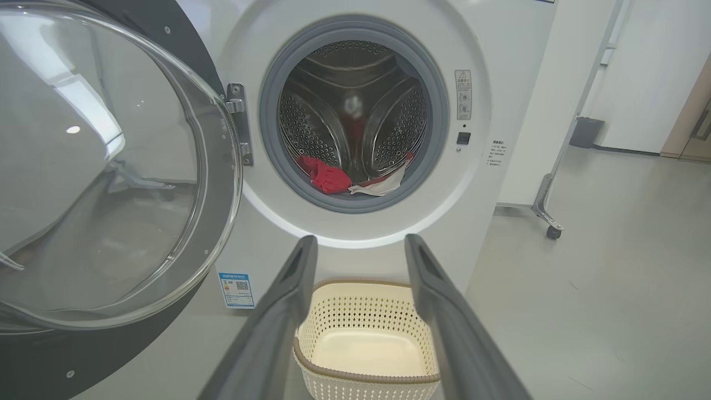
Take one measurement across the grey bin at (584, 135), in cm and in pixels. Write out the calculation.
Real size ~ 27.9 cm
Edge pixels: (581, 147), (591, 118)
Size in pixels = sqrt((591 - 581)**2 + (147 - 118)**2) = 31 px
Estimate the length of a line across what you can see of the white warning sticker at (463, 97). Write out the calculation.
Real size ~ 7.6 cm
Edge pixels: (462, 70), (465, 119)
Size in pixels = sqrt((465 - 462)**2 + (119 - 70)**2) = 49 px
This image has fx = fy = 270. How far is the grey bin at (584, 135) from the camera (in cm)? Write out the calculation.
Depth = focal length * real size / size in pixels = 270 * 27.9 / 31 = 243.0 cm
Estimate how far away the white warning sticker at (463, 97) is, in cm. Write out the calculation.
Depth = focal length * real size / size in pixels = 270 * 7.6 / 49 = 41.9 cm
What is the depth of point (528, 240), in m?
1.04
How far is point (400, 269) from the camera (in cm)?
57.8
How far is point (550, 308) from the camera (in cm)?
72.5
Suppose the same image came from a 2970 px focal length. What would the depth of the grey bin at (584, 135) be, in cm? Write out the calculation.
Depth = focal length * real size / size in pixels = 2970 * 27.9 / 31 = 2673.0 cm
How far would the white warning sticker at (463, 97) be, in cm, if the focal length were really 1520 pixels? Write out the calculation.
Depth = focal length * real size / size in pixels = 1520 * 7.6 / 49 = 235.8 cm
